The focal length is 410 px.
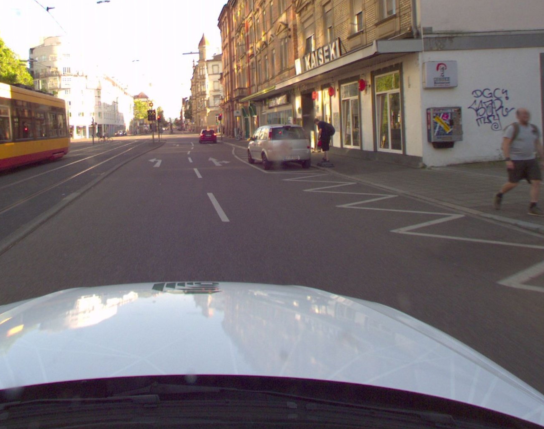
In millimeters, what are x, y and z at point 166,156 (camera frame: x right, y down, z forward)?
(-5724, -2995, 21439)

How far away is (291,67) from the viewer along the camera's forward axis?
25.0 meters

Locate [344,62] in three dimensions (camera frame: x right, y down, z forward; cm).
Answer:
(259, -545, 1505)

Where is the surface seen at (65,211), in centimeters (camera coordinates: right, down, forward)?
(-384, 2, 712)

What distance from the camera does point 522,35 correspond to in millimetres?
13722

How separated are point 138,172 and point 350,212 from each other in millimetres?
8423

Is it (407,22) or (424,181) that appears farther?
(407,22)

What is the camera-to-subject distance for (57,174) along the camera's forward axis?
12737mm

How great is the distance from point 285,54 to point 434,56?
14.7m

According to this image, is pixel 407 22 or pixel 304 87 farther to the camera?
pixel 304 87

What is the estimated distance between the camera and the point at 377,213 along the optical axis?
7760 millimetres

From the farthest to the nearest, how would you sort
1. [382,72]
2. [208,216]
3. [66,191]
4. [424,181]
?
[382,72] → [424,181] → [66,191] → [208,216]

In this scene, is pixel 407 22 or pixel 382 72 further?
pixel 382 72

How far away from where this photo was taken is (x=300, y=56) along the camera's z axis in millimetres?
24030

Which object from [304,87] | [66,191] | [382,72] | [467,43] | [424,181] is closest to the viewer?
[66,191]

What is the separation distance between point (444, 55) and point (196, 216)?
10.3 metres

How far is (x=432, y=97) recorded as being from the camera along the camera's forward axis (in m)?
13.5

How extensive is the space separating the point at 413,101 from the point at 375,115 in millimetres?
2391

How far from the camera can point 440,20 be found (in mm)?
13121

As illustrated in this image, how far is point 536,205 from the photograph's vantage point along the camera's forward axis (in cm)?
775

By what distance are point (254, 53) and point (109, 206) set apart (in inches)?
1224

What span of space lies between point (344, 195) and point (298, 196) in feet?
3.23

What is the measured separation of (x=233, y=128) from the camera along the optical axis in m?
50.3
